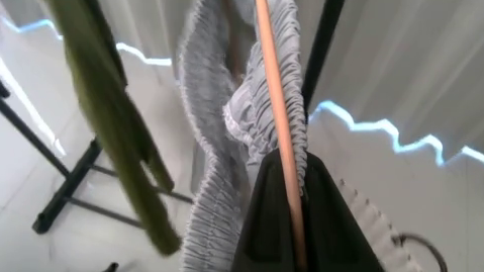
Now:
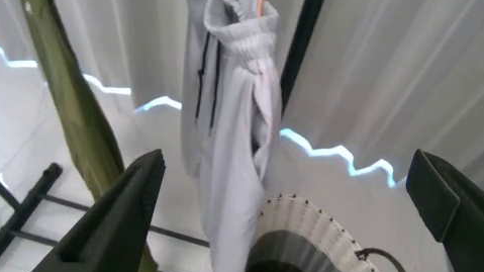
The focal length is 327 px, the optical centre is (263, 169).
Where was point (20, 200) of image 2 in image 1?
[70, 169]
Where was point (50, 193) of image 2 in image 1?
[96, 163]
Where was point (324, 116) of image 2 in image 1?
[369, 88]
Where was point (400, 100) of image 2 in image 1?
[456, 71]
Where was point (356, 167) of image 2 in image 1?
[402, 143]
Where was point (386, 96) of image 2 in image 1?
[440, 66]
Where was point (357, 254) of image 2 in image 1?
[393, 239]
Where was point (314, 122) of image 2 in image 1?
[358, 95]
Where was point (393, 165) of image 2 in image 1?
[442, 142]
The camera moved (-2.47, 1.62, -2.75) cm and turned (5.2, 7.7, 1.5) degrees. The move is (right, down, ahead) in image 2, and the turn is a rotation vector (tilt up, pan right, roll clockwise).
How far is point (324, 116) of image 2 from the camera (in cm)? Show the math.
In image 1: (369, 88)
Lens distortion: small
Without the rotation = (369, 88) rotated by (-5.2, -7.7, -1.5) degrees = (319, 119)
Shift in x = 319 - 324 = -5 px, too small to triangulate
Depth ~ 132.8 cm
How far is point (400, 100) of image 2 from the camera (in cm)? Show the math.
In image 1: (456, 71)
Lens distortion: small
Without the rotation = (456, 71) rotated by (-5.2, -7.7, -1.5) degrees = (395, 104)
Shift in x = 395 - 400 = -5 px, too small to triangulate
Depth ~ 116.7 cm
